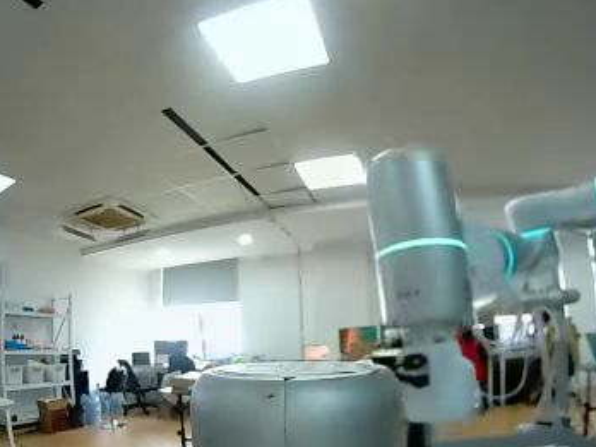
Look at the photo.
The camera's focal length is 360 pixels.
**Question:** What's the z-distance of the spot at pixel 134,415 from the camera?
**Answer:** I'd estimate 4251 mm.

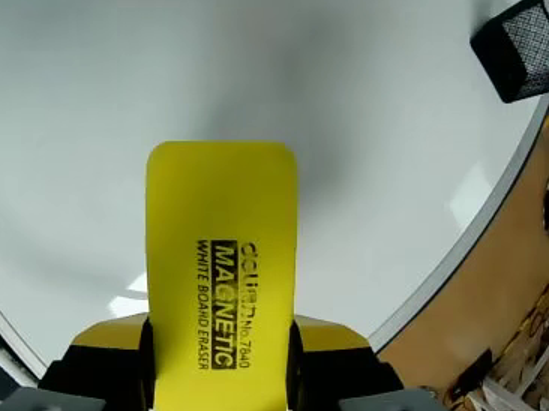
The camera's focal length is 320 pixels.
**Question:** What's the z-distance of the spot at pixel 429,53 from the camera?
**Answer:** I'd estimate 217 mm.

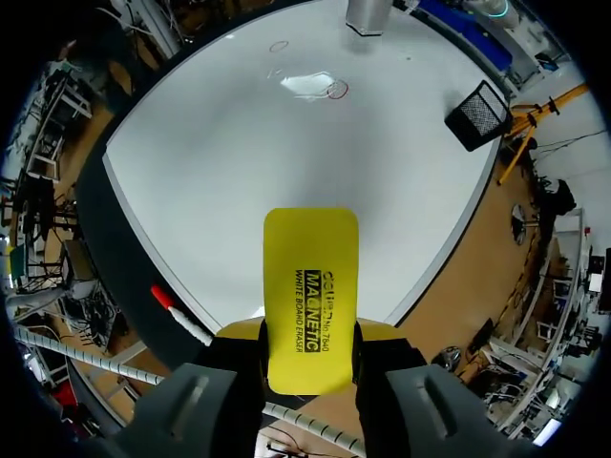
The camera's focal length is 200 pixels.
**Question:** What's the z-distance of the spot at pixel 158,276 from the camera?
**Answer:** I'd estimate 218 mm.

